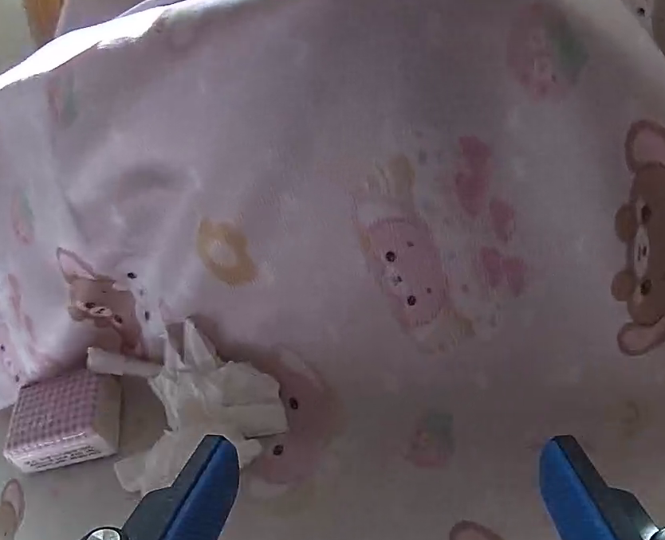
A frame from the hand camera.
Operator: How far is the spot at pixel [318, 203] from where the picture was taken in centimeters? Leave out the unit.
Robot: 18.2
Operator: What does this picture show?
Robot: A gripper with two blue-padded fingers is above a pale pink cloth with cartoon animals on it, where a small checked box and some crumpled white tissue lie.
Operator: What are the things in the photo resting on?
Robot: They are resting on a pale pink cloth printed with cartoon animals.
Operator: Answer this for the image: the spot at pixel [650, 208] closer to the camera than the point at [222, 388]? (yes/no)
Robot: Yes.
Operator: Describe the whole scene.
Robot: A pale, slightly rumpled cloth printed with bears, bunnies, hearts and strawberries fills most of the view. On the left, a small box with a pink or purple checked top sits beside a crumpled piece of white tissue. Two blue gripper fingers reach in from the bottom of the picture.
